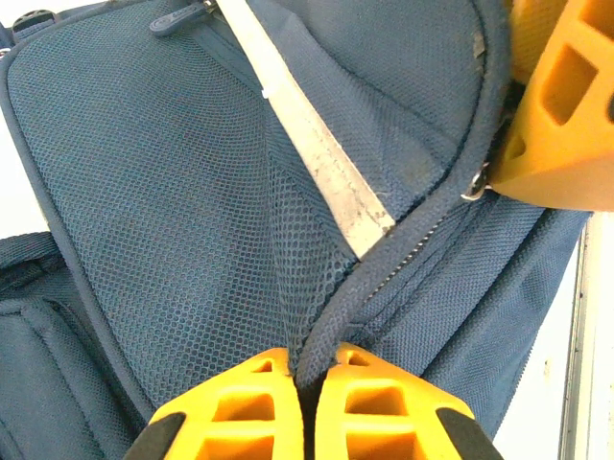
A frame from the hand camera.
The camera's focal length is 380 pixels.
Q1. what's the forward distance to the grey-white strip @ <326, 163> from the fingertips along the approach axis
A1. Something like 1.5 cm.

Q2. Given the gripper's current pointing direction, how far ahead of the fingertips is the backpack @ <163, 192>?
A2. Looks like 6.9 cm.

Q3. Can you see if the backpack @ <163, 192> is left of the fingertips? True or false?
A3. True

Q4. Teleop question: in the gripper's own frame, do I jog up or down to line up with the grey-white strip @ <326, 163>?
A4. Go up.

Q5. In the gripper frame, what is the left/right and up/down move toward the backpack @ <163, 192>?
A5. It's 5.8 cm left and 2.1 cm up in the gripper's frame.

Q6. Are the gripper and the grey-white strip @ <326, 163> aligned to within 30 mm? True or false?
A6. False

